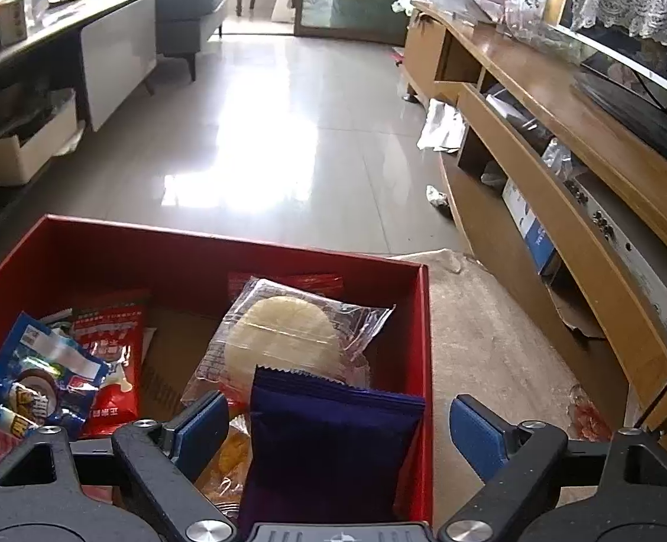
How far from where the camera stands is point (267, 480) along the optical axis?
6.42 inches

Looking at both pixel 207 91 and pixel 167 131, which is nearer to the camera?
pixel 167 131

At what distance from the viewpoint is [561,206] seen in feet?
1.387

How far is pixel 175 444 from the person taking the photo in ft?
0.292

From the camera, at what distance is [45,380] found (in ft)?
0.599

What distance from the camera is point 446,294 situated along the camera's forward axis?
1.054ft

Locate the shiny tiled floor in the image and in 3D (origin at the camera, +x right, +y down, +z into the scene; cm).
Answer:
(249, 137), at (-21.1, -33.5, 107.2)

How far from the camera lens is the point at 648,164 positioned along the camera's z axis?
0.364 meters

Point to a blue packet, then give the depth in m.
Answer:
[30, 392], 0.176 m

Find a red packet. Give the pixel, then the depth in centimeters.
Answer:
[113,356], 22.4 centimeters

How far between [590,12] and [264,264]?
691 millimetres

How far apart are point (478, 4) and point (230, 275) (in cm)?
90.5

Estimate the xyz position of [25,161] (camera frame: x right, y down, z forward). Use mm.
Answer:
(-524, -196, 612)

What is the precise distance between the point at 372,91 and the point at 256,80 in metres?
0.400

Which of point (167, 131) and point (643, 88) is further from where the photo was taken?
point (167, 131)

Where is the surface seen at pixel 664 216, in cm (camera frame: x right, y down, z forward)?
(25.3, -4.7, 27.2)

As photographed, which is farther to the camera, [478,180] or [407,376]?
[478,180]

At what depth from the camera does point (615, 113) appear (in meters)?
0.475

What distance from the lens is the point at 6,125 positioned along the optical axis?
0.619 meters

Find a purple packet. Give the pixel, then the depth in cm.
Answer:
[332,445], 16.6 cm

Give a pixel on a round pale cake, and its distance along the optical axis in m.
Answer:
(284,341), 0.193 m

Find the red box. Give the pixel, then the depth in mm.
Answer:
[65,267], 271 mm

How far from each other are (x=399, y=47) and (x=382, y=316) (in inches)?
88.90
